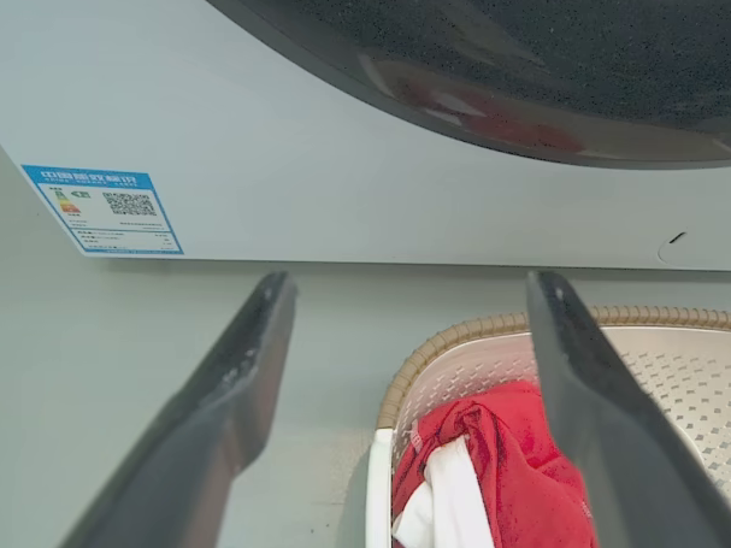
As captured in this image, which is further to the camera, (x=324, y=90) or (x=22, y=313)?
(x=22, y=313)

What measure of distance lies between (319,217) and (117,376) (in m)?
0.194

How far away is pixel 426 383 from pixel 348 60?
0.192 meters

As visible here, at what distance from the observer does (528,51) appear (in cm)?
23.2

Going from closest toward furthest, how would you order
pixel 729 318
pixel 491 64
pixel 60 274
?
pixel 491 64 → pixel 729 318 → pixel 60 274

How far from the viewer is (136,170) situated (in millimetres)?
349

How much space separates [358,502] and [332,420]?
62mm

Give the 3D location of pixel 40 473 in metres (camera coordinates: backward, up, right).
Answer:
(-0.406, -0.135, -0.218)

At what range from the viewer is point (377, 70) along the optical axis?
235 millimetres

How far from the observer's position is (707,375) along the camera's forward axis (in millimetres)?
376

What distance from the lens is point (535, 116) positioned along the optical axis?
255mm

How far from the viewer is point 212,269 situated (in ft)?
1.612

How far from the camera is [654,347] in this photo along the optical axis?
36.6cm

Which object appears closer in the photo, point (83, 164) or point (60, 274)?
point (83, 164)

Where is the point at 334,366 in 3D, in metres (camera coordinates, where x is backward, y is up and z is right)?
(-0.466, -0.073, -0.024)

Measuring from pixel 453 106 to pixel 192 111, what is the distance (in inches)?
5.37

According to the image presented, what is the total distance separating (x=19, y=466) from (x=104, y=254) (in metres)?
0.155

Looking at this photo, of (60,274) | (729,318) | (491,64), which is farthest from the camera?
(60,274)

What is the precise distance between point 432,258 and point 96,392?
0.265 meters

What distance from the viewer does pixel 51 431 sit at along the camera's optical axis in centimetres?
41.9

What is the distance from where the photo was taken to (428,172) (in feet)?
1.153

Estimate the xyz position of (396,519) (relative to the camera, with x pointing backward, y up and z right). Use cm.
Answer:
(-33.2, -13.9, 1.8)
